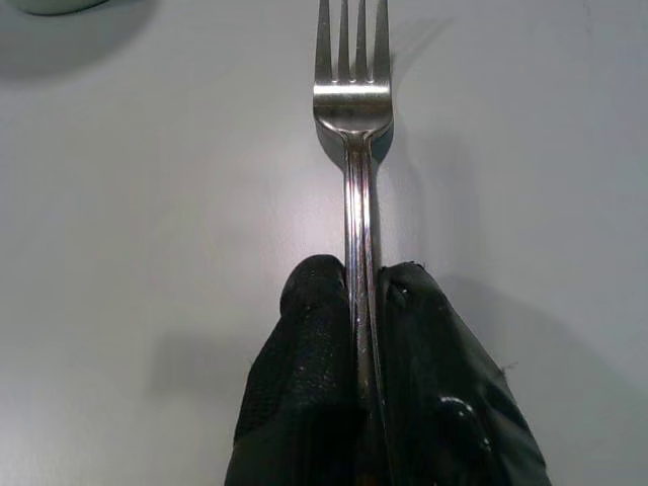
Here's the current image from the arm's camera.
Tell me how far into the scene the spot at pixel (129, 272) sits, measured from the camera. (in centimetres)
around 11.2 cm
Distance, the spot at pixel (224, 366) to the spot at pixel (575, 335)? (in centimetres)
around 8.5 cm
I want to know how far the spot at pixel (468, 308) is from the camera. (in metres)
around 0.102 m
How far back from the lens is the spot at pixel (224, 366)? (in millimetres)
around 102 mm
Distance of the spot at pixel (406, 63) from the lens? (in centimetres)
around 12.6 cm
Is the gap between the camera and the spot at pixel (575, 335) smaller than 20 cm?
yes
